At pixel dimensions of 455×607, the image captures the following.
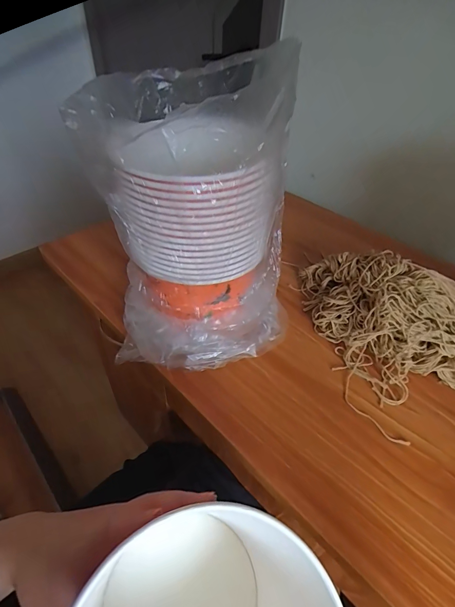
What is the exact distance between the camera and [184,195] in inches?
11.23

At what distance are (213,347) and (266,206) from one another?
19.0cm

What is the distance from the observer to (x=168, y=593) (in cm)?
27.5

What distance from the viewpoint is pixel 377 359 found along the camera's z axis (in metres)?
0.449

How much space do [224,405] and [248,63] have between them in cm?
37.5

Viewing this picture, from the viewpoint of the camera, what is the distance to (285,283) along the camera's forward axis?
55.9 cm

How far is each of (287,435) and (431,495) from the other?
154 mm

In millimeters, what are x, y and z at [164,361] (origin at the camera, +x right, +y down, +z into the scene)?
(-81, 75, 424)

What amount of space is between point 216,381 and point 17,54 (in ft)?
1.183

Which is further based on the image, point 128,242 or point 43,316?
point 43,316

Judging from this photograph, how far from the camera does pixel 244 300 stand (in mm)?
407

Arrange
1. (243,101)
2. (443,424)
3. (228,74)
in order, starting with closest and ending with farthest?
(243,101) < (228,74) < (443,424)

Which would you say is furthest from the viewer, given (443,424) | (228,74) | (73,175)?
(73,175)

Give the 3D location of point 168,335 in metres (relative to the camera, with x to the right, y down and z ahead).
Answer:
(-0.073, 0.040, 0.408)

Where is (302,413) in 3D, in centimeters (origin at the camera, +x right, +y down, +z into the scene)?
(9.1, 13.4, 40.1)

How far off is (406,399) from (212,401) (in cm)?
24.2

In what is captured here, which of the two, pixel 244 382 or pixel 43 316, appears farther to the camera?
pixel 43 316

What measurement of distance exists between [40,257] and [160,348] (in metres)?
1.430

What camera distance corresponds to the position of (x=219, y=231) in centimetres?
31.9

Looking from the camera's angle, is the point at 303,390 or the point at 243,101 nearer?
the point at 243,101

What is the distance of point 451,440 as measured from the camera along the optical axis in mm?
380

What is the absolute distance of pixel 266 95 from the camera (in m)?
0.243

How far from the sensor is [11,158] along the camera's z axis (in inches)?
20.57
